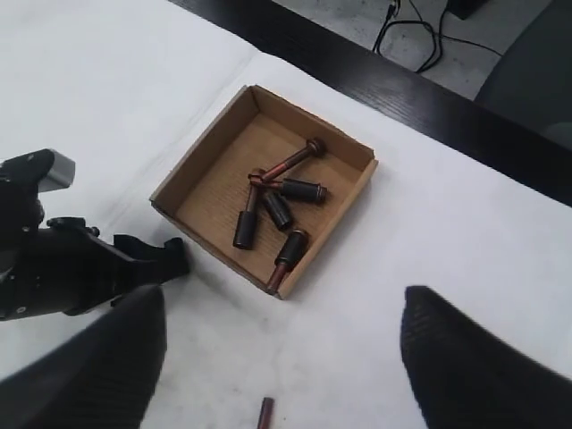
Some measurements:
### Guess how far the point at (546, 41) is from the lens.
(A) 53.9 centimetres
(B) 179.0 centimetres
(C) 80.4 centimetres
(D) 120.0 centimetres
C

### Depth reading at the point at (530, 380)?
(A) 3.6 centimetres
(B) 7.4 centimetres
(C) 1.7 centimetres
B

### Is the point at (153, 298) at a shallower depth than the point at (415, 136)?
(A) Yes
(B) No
A

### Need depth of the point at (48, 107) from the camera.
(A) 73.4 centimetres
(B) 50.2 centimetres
B

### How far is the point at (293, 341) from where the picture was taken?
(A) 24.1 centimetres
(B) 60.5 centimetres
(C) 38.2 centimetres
C

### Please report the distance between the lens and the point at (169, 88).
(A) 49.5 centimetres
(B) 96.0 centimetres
A

